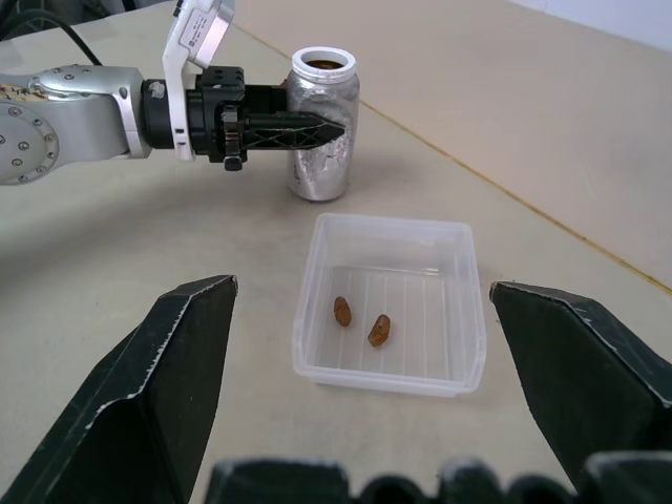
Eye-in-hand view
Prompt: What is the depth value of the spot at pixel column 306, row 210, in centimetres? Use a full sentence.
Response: The depth at the spot at pixel column 306, row 210 is 33.3 cm.

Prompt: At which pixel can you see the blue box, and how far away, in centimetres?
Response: The camera can't see the blue box from here.

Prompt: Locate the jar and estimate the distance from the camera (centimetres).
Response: column 323, row 169, 32.0 cm

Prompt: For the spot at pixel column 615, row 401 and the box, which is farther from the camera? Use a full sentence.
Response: Between the box and the spot at pixel column 615, row 401, the one that lies farther from the camera is the box.

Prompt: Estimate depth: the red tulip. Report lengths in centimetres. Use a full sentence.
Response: I'd need a view that shows the red tulip, and this one doesn't.

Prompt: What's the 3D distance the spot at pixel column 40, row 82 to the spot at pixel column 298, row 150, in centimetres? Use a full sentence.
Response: The straight-line distance between the spot at pixel column 40, row 82 and the spot at pixel column 298, row 150 is 16.7 cm.

